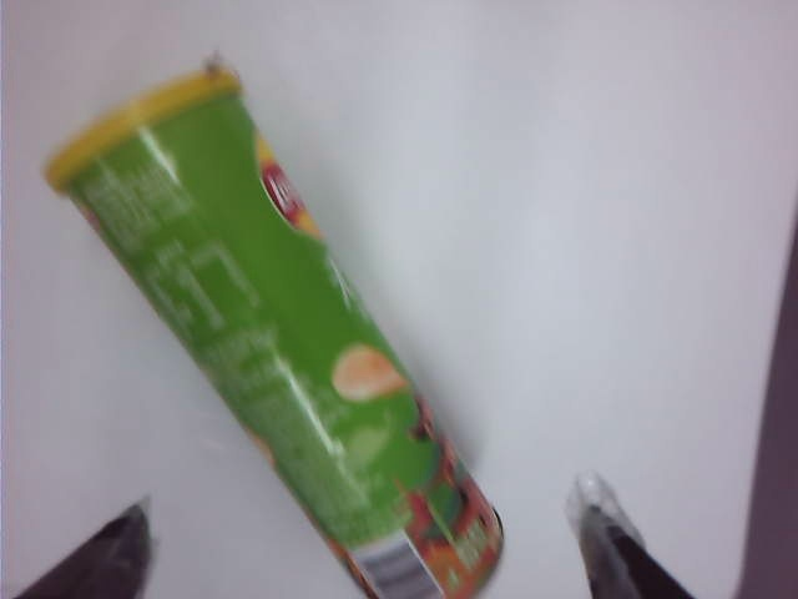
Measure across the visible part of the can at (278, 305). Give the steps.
Physical size: about 20.6 cm
Endpoints: (125, 106), (487, 576)
Size in the image = sqrt((487 - 125)^2 + (576 - 106)^2) = 593 px
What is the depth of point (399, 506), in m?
0.204
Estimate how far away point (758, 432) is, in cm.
31.3
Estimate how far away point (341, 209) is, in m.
0.252
